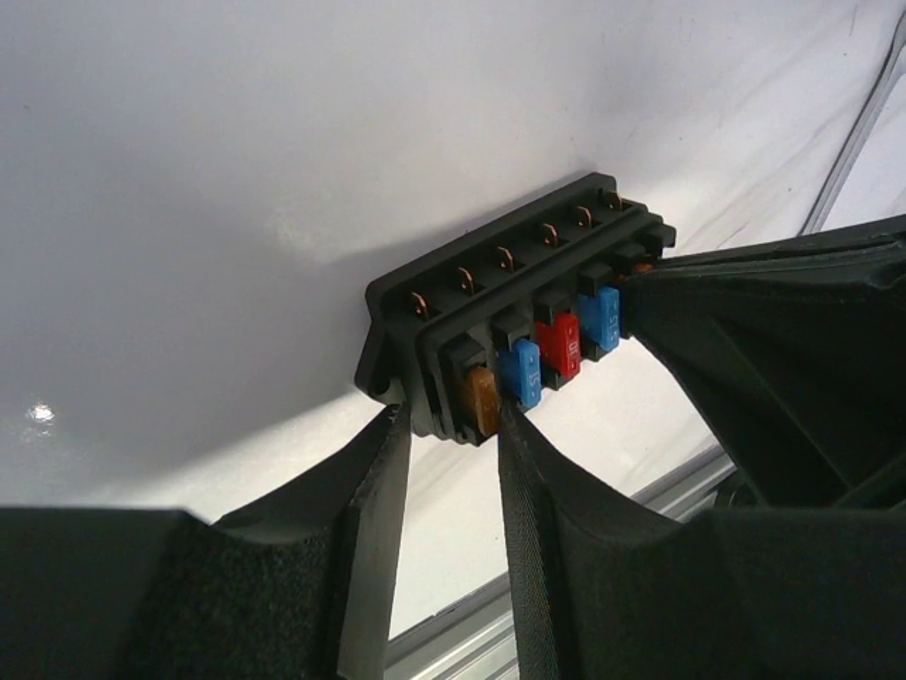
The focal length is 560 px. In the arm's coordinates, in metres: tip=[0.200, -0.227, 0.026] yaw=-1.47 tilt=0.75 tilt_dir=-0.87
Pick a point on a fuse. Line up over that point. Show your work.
Fuse: pixel (520, 364)
Where the gripper would land: (430, 409)
Gap right in the picture ≈ 0.021 m
Gap up in the picture ≈ 0.011 m
Picture right, in the arm's axes = (cos(yaw), sin(yaw)) = (cos(-1.47), sin(-1.47)) = (0.101, -0.995)
Picture up, in the arm's axes = (-sin(yaw), cos(yaw)) = (0.995, 0.101)
Move = gap right × picture right + gap up × picture up = 0.021 × (0.101, -0.995) + 0.011 × (0.995, 0.101) = (0.013, -0.020) m
Target = tip + move = (0.200, -0.227) + (0.013, -0.020) = (0.213, -0.247) m
Distance to move = √(0.013² + (-0.020)²) = 0.024 m
Already lined up (within 0.02 m)? 0.024 ≥ 0.02, so no
